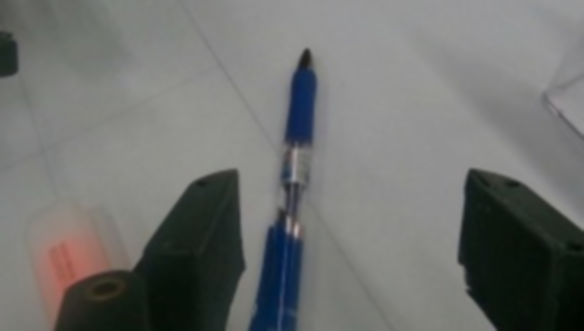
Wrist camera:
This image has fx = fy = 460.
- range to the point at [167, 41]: 24.4 cm
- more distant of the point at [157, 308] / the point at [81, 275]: The point at [81, 275]
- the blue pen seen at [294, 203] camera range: 17.7 cm
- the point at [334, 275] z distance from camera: 16.7 cm
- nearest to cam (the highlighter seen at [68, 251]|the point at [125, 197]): The highlighter seen at [68, 251]
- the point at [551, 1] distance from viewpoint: 22.3 cm
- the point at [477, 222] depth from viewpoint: 9.2 cm
